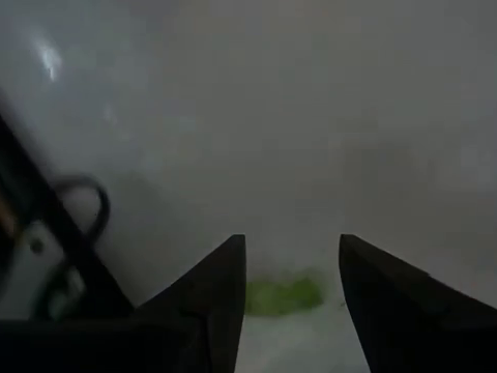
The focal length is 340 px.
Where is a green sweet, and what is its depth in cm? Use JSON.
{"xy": [283, 293], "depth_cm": 17.6}
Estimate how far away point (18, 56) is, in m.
0.219
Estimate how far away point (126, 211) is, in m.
0.202
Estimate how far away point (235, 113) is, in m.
0.177
